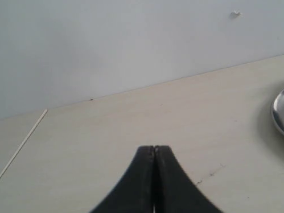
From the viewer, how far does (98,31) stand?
633 millimetres

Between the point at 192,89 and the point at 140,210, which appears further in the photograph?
the point at 192,89

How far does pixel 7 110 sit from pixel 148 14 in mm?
449

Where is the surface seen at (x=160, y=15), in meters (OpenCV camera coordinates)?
(0.040, -0.201, 0.609)

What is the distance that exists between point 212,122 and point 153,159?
1.355 feet

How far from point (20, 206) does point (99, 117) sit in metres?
0.240

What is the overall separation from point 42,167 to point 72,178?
8.6cm

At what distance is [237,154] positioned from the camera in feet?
1.345

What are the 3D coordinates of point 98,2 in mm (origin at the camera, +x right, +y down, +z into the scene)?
(-94, -224, 596)

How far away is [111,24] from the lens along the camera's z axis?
0.622 meters

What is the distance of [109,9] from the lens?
0.604 m

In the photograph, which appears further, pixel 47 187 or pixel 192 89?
pixel 192 89

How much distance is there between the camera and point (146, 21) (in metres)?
0.617

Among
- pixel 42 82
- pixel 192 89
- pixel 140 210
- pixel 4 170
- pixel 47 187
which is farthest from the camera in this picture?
pixel 42 82

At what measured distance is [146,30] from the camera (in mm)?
628

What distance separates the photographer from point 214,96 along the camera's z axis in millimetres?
571

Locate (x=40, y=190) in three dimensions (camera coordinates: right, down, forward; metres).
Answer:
(-0.163, 0.135, 0.470)

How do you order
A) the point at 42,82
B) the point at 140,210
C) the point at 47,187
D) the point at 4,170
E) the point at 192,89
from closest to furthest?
the point at 140,210
the point at 47,187
the point at 4,170
the point at 192,89
the point at 42,82

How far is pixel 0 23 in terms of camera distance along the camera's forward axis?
626 millimetres

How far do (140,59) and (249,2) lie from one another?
273 millimetres

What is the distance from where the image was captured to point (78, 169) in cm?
48.9

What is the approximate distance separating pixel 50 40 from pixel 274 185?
0.539m

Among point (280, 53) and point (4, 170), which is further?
point (280, 53)
